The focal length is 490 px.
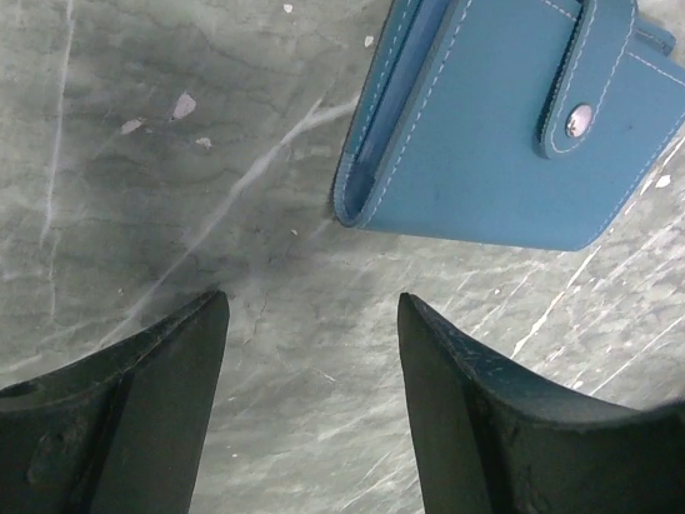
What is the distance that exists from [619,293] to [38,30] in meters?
0.27

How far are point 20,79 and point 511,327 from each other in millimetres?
210

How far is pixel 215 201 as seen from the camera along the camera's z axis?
0.13m

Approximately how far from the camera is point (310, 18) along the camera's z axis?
0.375ft

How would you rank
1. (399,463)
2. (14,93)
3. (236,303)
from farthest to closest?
1. (399,463)
2. (236,303)
3. (14,93)

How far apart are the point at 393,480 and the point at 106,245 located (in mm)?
216

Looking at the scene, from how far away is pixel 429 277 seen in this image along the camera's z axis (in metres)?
0.19

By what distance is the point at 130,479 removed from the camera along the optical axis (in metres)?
0.08

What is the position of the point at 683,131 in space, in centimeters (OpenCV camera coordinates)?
(14.0, -5.1, 20.1)

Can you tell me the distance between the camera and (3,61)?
0.09 m

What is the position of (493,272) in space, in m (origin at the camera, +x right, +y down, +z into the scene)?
(0.061, 0.006, 0.201)

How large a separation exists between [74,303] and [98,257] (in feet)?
0.05

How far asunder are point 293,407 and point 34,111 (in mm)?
141

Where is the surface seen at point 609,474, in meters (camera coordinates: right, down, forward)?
(0.023, 0.019, 0.043)

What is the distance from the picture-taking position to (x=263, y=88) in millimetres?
119

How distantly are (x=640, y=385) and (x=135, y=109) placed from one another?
37.7 centimetres

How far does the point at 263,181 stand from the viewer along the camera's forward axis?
13.4 cm

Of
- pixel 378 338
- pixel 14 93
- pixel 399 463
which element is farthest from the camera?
pixel 399 463

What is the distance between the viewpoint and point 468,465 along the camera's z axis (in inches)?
2.92

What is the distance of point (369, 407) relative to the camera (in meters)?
0.22

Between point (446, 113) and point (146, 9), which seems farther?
point (446, 113)

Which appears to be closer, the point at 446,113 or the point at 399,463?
the point at 446,113

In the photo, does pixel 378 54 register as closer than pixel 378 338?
Yes
